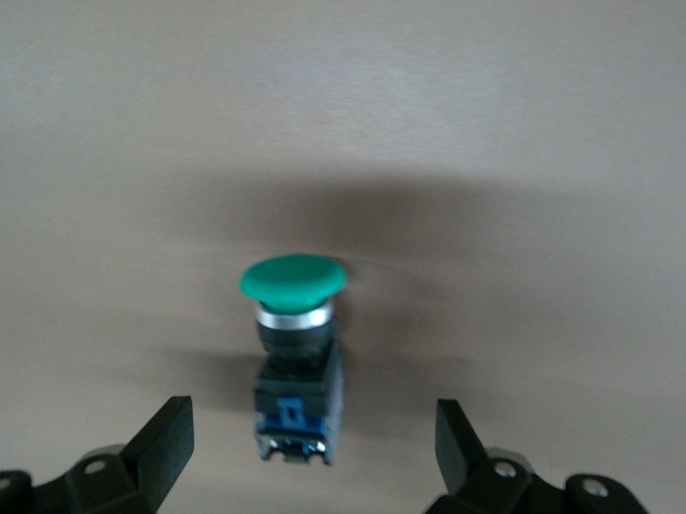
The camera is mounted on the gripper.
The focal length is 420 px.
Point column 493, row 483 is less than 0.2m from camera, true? Yes.
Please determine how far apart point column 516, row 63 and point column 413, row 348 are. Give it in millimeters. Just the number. 120
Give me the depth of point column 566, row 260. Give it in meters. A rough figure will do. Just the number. 0.17
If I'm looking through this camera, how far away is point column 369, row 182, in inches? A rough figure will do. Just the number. 7
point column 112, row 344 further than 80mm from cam Yes.
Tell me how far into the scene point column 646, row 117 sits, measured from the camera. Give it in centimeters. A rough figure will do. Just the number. 15
